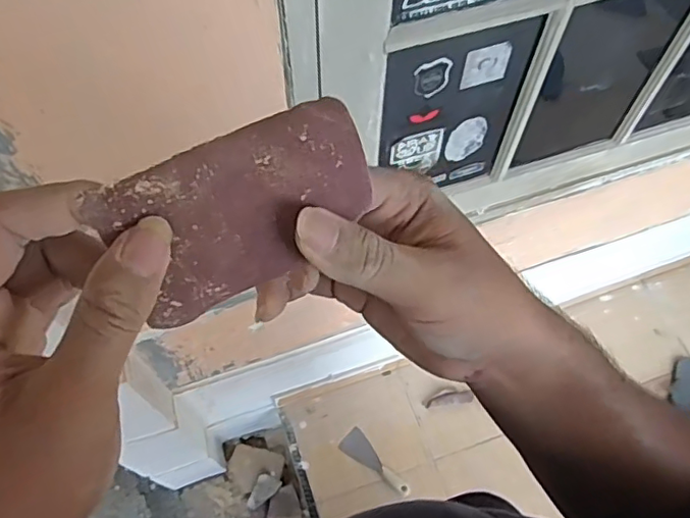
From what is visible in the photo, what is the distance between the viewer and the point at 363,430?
1549 mm

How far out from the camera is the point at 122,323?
18.7 cm

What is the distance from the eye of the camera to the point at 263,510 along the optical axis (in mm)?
1664

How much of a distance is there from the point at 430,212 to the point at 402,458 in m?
1.401

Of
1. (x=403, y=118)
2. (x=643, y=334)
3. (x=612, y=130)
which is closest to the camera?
(x=403, y=118)

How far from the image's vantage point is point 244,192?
207mm

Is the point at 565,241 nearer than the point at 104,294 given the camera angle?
No

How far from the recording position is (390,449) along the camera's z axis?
1.537 metres

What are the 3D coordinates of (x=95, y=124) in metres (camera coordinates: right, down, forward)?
(-0.246, -0.132, 0.574)

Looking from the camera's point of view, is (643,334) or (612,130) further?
(643,334)

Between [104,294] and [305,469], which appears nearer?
[104,294]

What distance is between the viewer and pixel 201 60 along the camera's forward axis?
1.803 feet

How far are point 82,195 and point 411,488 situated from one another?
145.4 cm

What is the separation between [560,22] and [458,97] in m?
0.144

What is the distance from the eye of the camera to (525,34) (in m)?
0.689

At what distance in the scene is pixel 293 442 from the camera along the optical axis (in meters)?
1.532

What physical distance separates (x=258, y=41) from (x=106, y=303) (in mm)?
419

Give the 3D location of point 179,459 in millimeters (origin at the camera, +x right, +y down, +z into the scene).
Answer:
(-437, 530, 1542)

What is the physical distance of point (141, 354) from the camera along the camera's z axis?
1019 mm

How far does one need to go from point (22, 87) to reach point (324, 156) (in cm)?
41.1

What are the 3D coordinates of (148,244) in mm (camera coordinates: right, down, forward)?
(-67, -5, 197)

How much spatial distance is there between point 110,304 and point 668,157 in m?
1.156

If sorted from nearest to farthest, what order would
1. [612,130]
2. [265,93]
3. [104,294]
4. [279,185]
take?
[104,294]
[279,185]
[265,93]
[612,130]
